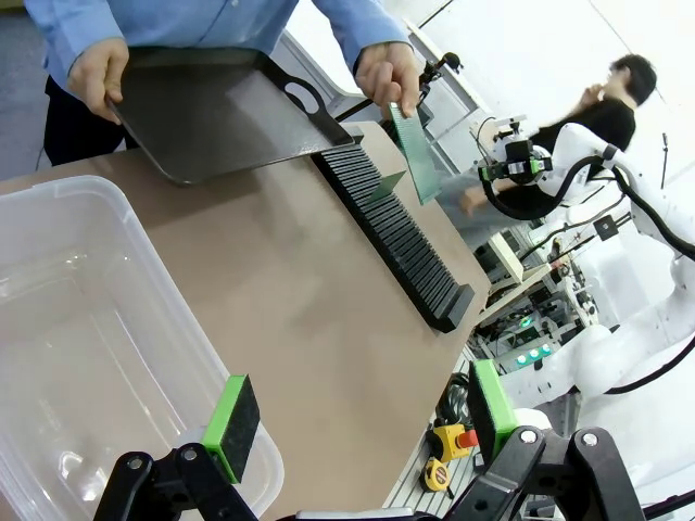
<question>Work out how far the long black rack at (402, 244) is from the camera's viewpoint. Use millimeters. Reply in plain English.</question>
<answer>The z-distance from the camera to the long black rack at (402, 244) is 807 mm.</answer>
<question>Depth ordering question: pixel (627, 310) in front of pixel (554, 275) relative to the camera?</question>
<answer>yep</answer>
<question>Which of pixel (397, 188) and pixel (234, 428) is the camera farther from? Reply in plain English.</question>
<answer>Seen from the camera, of pixel (397, 188) and pixel (234, 428) the further one is pixel (397, 188).</answer>
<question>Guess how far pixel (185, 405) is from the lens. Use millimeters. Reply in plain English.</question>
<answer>From the lens, pixel (185, 405) is about 361 mm away.</answer>
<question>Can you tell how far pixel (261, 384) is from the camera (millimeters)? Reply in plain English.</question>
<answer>In this image, the depth of pixel (261, 384) is roughly 447 mm.</answer>
